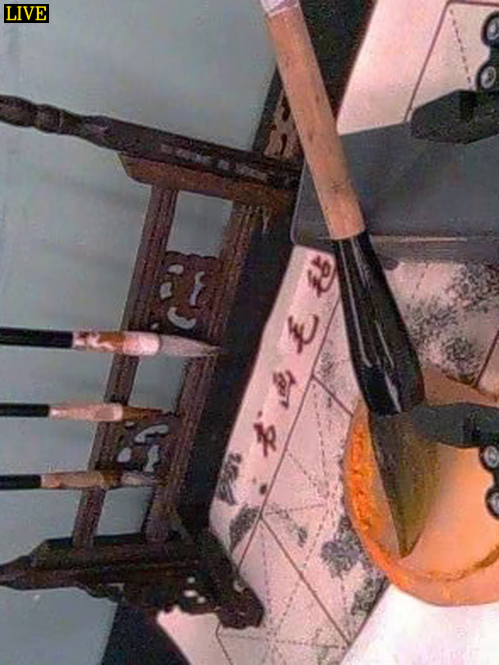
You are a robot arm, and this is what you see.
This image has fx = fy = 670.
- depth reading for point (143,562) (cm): 40.7
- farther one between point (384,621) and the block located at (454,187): point (384,621)
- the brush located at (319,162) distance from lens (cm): 23.7
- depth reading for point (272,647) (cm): 40.0
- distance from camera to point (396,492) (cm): 29.9
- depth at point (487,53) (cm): 28.4
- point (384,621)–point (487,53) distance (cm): 25.7
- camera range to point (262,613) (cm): 40.7
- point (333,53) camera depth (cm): 37.9
